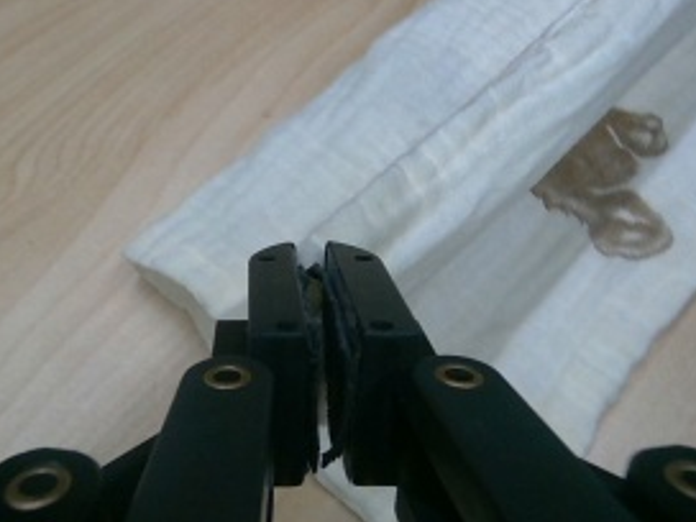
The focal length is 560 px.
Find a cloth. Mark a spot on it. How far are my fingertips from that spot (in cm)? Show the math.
Where the fingertips would meet: at (320, 309), depth ~ 11.2 cm
Cloth: at (400, 167), depth ~ 15.1 cm
Forward = object depth - fingertip depth = 15.1 - 11.2 = 3.9 cm
Right of the fingertips ~ 2.5 cm
Down from the fingertips ~ -3.8 cm
Straight-line distance = sqrt(forward**2 + right**2 + down**2) = sqrt(3.9**2 + 2.5**2 + (-3.8)**2) = 6.0 cm
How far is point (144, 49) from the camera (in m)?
0.22
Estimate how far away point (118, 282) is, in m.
0.18
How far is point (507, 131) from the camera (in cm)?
16.4
